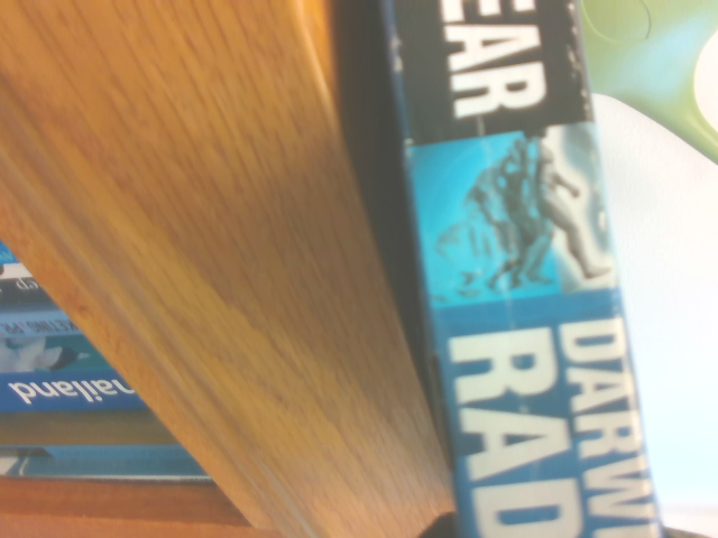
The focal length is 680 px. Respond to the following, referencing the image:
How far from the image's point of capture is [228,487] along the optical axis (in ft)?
0.876

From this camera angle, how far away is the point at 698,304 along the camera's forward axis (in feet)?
1.900

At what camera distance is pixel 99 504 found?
1.066ft

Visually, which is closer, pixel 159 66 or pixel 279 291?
pixel 159 66

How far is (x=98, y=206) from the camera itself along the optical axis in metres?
0.135

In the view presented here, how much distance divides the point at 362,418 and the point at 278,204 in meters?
0.077

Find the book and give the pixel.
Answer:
(515, 281)

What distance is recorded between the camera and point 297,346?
6.28 inches

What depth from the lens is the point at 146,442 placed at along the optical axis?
332mm

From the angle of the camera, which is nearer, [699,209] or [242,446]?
[242,446]

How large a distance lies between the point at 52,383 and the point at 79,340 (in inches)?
1.25

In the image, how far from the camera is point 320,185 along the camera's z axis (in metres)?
0.120

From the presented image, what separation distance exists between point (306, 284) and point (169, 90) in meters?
0.049

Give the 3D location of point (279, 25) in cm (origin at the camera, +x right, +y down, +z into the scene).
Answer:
(-1.2, -3.4, 9.9)

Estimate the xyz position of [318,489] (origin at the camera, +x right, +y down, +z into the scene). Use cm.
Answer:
(-1.4, 7.3, 21.8)

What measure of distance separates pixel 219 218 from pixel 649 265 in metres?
0.514

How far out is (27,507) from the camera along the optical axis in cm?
33.4

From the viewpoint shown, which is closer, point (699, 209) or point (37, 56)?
point (37, 56)
